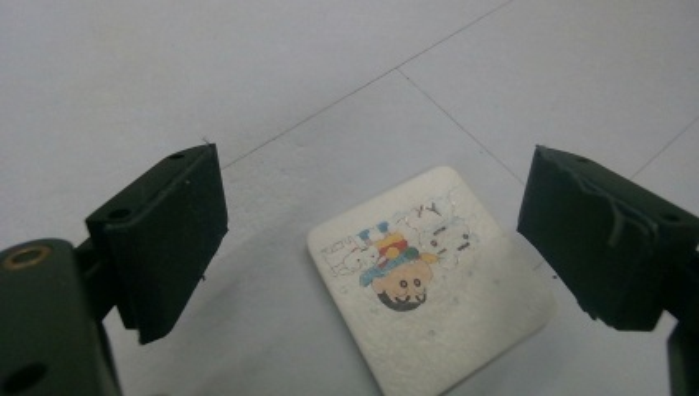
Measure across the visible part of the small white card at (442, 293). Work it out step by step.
Physical size ≈ 5.9 cm
Endpoints: (389, 190), (481, 366)
Apparent size = √((481 - 389)² + (366 - 190)²) = 199 px
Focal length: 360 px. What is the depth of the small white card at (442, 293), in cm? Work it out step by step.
Depth = focal length × physical size / apparent size = 360 × 5.9 / 199 = 10.7 cm
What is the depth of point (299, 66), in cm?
15.3
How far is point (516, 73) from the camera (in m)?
0.153
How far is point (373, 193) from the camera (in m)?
0.127
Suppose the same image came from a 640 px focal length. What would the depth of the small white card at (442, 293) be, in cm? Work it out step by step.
Depth = focal length × physical size / apparent size = 640 × 5.9 / 199 = 19.0 cm
